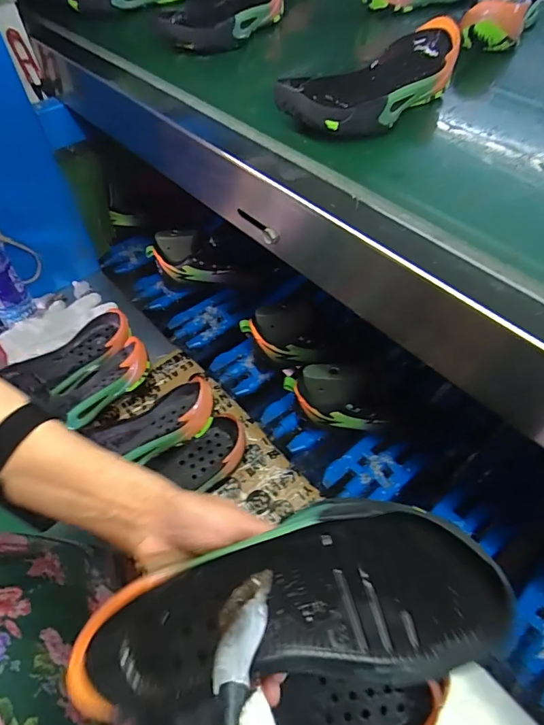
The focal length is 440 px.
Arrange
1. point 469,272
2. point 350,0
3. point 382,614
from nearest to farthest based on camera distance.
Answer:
point 382,614
point 469,272
point 350,0

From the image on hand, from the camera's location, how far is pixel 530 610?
55.0 cm

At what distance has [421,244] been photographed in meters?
0.330

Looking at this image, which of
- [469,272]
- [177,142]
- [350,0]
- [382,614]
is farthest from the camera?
[350,0]

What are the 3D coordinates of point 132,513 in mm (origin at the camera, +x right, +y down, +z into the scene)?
(-98, 106, 309)

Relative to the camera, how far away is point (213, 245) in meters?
0.823

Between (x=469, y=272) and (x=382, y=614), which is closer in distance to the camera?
(x=382, y=614)

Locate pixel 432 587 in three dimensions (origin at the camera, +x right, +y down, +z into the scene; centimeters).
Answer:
(9.1, 12.8, 25.0)

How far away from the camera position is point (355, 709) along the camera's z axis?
1.299 feet

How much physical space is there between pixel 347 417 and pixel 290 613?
0.396 metres

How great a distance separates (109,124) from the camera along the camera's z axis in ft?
1.921

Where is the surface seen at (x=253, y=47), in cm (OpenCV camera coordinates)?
(-2.7, -45.1, 62.9)

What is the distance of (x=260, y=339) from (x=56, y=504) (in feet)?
1.469

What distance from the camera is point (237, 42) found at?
1.946 feet

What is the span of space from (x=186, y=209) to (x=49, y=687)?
0.866 meters

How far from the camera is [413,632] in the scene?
247mm

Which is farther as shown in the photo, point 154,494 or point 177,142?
point 177,142

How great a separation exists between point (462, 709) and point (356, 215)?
0.521m

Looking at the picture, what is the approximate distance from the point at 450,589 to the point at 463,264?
212mm

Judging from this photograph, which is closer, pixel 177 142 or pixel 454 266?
pixel 454 266

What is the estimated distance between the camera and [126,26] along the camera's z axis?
704mm

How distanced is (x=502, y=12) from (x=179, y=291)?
2.152 ft

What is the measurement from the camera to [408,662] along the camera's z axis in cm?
23.9
